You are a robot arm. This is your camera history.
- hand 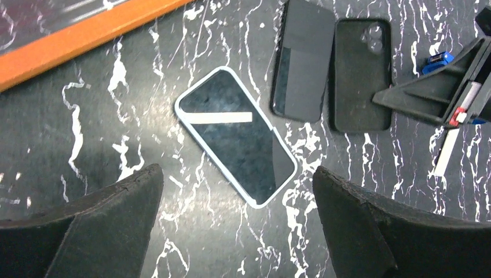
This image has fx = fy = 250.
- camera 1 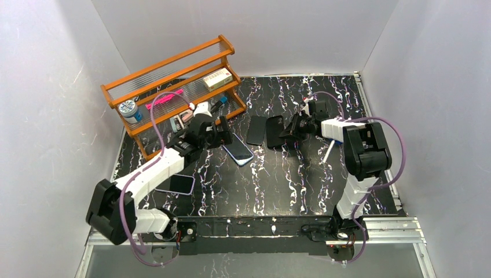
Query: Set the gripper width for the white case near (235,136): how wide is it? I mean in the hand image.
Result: 8 cm
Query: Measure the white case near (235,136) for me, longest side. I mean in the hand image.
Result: 15 cm
